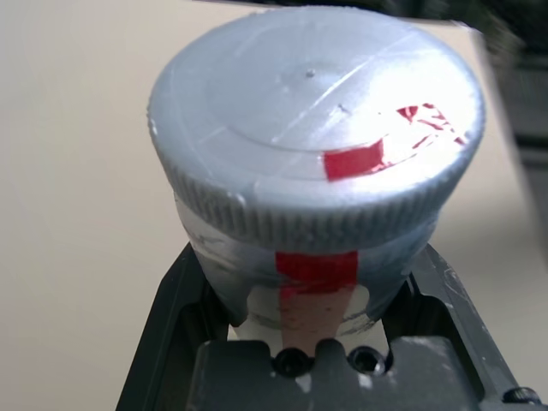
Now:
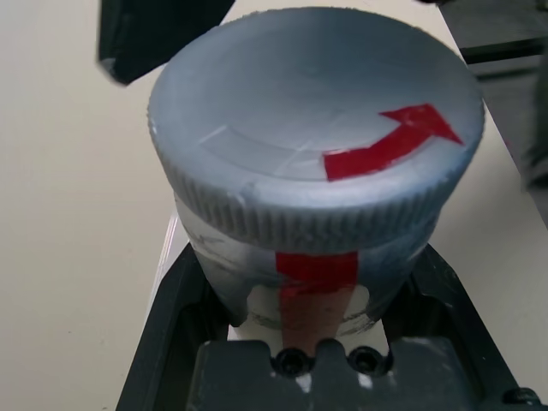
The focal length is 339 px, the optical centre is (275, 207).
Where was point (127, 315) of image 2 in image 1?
hidden
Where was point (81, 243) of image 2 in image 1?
[161, 214]
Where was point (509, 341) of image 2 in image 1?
hidden
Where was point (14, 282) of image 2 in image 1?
[102, 231]
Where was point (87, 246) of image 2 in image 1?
[166, 218]
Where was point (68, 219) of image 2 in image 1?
[153, 193]
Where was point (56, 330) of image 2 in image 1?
[130, 278]
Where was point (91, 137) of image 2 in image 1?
hidden
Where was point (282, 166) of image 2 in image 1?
moved
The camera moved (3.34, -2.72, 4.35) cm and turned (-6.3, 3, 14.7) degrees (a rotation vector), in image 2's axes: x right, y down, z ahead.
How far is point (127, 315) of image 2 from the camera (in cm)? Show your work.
In image 1: hidden, so can't triangulate
Depth by eye ≈ 23.3 cm
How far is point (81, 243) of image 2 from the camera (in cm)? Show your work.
In image 1: (161, 214)
Lens distortion: small
Corrected for the turn = (161, 214) rotated by (6.3, -3, -14.7) degrees = (142, 208)
Shift in x = 142 − 81 = 61 px
Pixels from centre = 142 − 275 = -133 px
Depth = (focal length × move right − pixels from centre × move ahead) ÷ shift = (339 × 3.34 − (-133) × 4.35) ÷ 61 = (1132.26 − (-578.55)) ÷ 61 = 1710.81 ÷ 61 = 28.0 cm
